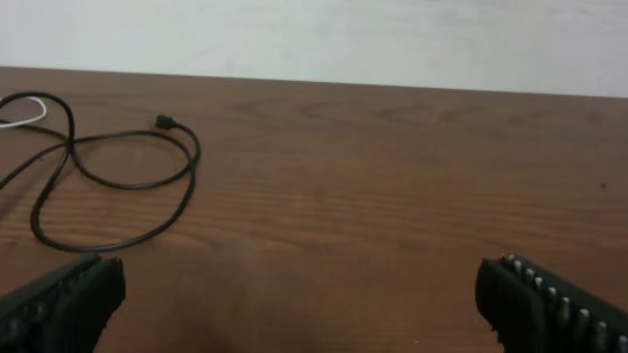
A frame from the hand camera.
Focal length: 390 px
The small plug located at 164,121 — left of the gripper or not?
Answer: yes
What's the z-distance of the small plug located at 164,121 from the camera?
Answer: approximately 0.467 m
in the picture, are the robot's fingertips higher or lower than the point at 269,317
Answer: higher
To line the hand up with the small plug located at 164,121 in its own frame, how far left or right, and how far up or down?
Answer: left by 0.168 m, down by 0.114 m
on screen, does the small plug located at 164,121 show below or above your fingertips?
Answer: above
